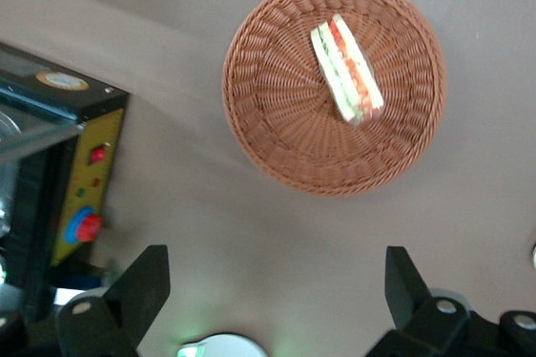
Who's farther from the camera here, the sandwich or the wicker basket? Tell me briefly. Farther: the wicker basket
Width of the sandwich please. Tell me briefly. Close to 0.053 meters.
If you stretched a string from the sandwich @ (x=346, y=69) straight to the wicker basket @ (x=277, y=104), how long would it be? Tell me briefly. Around 0.140 meters.
